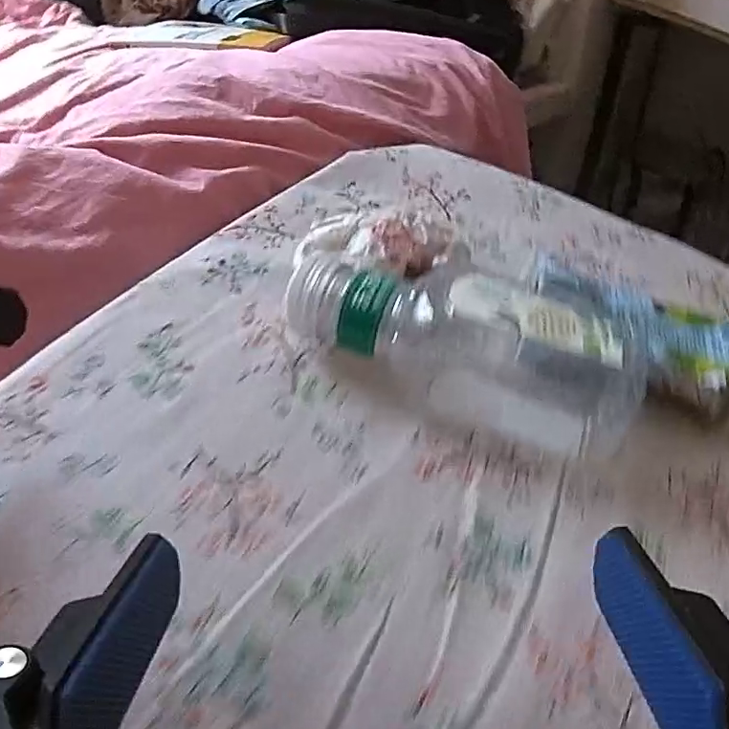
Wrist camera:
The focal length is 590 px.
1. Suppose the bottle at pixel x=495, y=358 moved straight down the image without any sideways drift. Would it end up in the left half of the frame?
no
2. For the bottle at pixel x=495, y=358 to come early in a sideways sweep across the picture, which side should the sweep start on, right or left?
right
